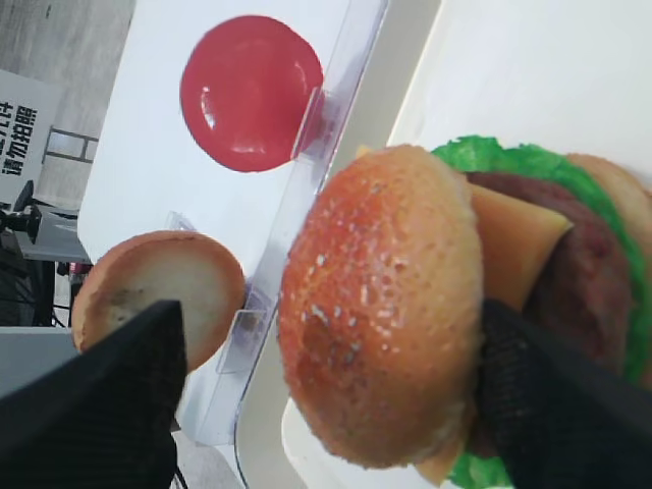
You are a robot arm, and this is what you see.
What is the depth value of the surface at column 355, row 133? The surface at column 355, row 133 sits about 246 mm away.
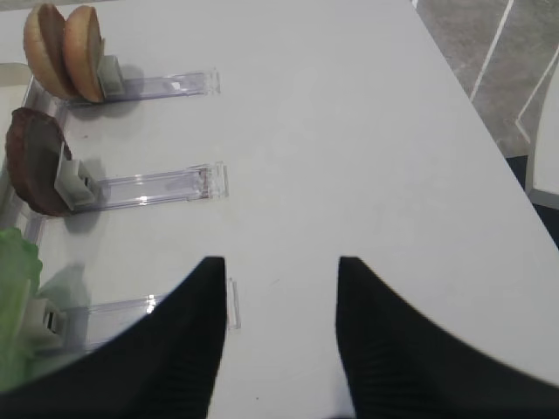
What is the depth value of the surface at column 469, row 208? The surface at column 469, row 208 sits about 390 mm away.
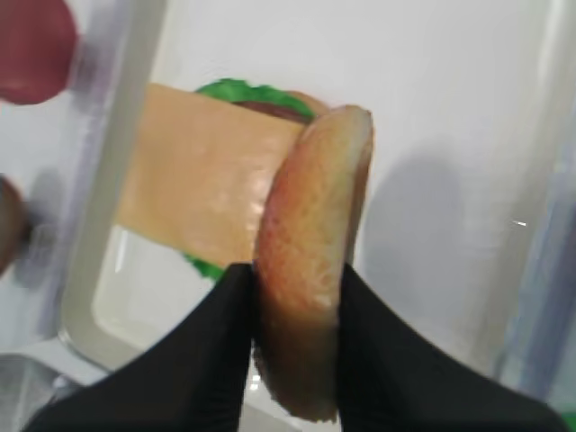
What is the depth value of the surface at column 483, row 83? The surface at column 483, row 83 sits about 245 mm away.
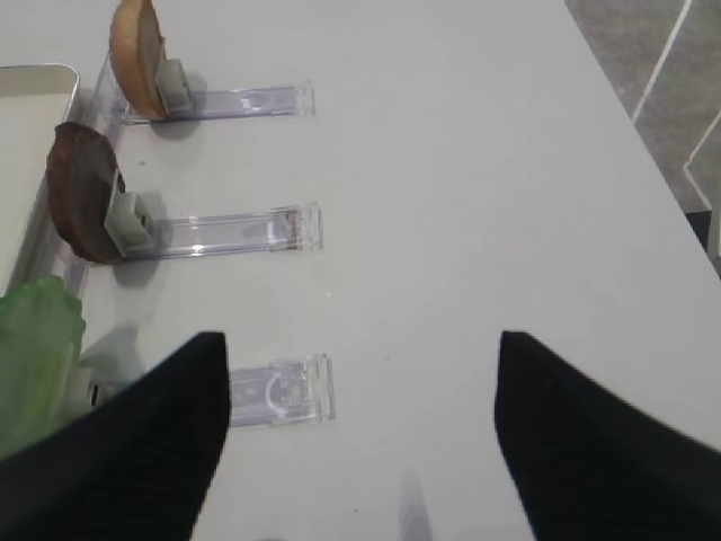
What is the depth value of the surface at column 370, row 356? The surface at column 370, row 356 sits about 351 mm away.
